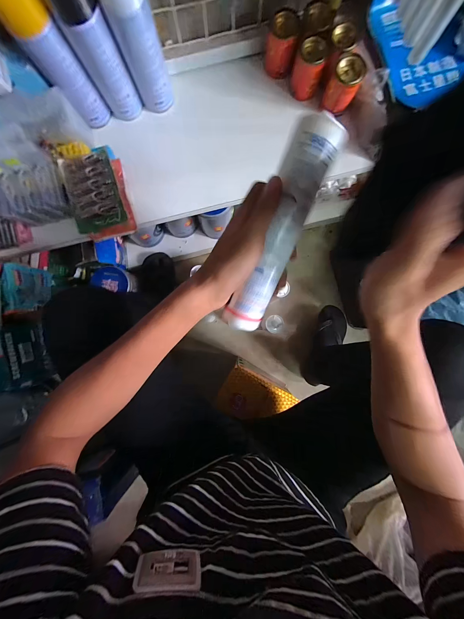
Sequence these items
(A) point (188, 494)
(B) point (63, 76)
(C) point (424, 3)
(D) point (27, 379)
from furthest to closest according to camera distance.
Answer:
(D) point (27, 379), (B) point (63, 76), (C) point (424, 3), (A) point (188, 494)

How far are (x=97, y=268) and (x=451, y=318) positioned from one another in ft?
3.089

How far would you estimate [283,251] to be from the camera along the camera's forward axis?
23.4 centimetres

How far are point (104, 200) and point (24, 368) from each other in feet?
1.209

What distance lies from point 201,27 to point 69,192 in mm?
386

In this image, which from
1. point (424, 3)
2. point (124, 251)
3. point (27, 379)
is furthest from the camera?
point (124, 251)

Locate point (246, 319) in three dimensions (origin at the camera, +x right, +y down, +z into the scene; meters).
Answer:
(0.016, 0.012, 0.255)

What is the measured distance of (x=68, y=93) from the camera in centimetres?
37.7

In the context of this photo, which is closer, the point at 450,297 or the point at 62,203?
the point at 62,203

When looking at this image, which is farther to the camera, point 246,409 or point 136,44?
point 246,409

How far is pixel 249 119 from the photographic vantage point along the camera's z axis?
0.562 metres

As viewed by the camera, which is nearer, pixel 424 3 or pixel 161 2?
pixel 424 3

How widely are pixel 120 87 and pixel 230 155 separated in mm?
290

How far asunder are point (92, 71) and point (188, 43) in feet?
0.641

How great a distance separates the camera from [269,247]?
224 millimetres

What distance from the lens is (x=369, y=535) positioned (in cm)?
64.8

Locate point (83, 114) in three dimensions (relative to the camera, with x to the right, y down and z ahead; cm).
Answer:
(-27.9, -36.8, 41.1)

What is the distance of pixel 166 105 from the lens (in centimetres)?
43.5

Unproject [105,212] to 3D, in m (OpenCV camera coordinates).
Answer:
(-0.226, -0.173, 0.391)

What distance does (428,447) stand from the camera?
0.229 metres

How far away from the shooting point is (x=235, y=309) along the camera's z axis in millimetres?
252

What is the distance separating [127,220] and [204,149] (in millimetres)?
327

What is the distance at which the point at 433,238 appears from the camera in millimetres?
117
